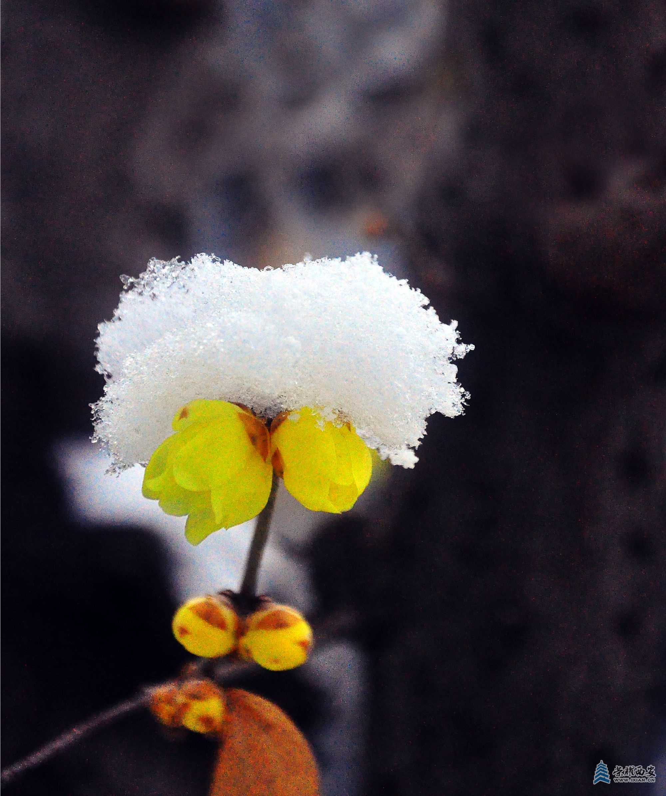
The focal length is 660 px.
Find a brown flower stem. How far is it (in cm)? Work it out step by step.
Location: (259, 543)
Edge pixels: (244, 595), (275, 474)
Size in the image = sqrt((275 - 244)^2 + (595 - 474)^2) = 125 px
Physical size: about 1.4 cm
Distance from the camera = focal length * physical size / size in the image = 660 * 1.4 / 125 = 7.4 cm
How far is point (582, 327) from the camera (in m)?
0.103
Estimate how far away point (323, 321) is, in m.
0.058
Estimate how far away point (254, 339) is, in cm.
5.7
